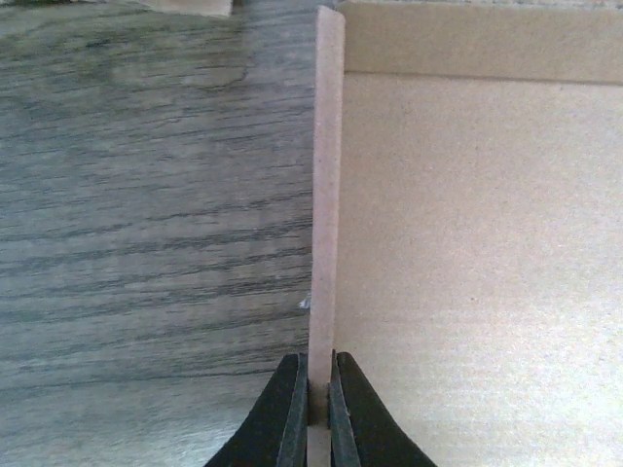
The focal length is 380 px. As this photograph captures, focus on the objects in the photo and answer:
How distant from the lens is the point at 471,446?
0.370ft

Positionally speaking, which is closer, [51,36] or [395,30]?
[395,30]

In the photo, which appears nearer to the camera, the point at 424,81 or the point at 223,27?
the point at 424,81

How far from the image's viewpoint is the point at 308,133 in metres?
0.136

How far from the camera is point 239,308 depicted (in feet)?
0.429

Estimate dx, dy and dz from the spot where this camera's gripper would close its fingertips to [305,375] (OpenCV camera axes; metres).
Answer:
(-0.003, -0.006, -0.016)

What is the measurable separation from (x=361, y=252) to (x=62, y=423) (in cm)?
11.4

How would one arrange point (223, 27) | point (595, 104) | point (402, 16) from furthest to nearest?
point (223, 27) > point (595, 104) > point (402, 16)

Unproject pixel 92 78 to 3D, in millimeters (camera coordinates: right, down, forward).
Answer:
(-79, -56, 134)

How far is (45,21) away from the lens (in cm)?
13.5

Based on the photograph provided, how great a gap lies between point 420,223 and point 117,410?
116mm

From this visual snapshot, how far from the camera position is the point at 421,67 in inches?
4.30

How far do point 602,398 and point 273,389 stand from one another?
11.0 cm

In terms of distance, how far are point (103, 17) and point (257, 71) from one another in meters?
0.059

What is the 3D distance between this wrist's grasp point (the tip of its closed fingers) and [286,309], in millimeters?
39

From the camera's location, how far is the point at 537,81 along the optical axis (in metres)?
0.114

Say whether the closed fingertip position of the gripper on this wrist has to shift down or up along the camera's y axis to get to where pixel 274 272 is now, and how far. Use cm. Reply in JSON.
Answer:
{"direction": "up", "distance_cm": 2.2}

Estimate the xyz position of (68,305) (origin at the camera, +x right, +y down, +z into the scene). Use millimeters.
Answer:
(-84, 23, 128)

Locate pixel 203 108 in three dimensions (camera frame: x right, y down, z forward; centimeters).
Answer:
(-4.0, -4.6, 13.5)

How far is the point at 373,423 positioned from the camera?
0.059m

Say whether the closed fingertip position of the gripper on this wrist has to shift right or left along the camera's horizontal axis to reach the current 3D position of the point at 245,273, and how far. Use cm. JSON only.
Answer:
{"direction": "left", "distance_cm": 2.5}

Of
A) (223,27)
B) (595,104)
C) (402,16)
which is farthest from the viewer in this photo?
(223,27)

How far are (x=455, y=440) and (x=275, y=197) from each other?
0.312 ft

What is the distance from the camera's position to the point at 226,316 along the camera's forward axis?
0.130m

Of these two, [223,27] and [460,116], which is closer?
[460,116]

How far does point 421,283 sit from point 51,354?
0.124 metres

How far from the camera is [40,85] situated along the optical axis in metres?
0.133
